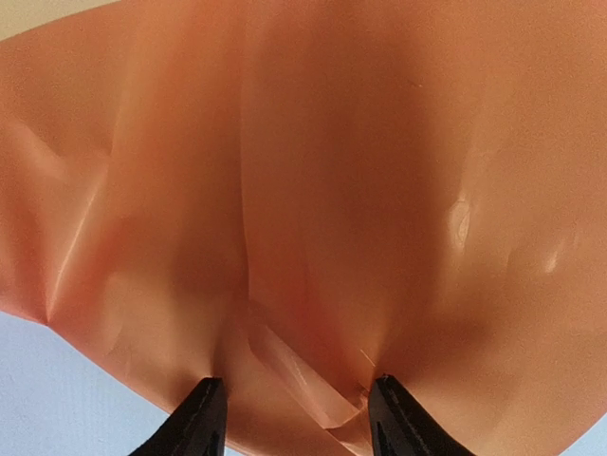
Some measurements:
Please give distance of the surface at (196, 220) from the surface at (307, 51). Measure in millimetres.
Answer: ~66mm
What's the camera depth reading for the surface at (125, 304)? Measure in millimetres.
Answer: Depth: 110mm.
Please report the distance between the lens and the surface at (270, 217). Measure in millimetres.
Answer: That's 101mm.
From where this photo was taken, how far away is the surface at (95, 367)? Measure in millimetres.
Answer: Approximately 113mm.
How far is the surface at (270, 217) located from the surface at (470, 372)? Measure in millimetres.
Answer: Around 89mm.
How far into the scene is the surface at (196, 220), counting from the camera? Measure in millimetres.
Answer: The depth is 104mm.
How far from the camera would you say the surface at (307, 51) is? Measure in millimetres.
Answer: That's 96mm.
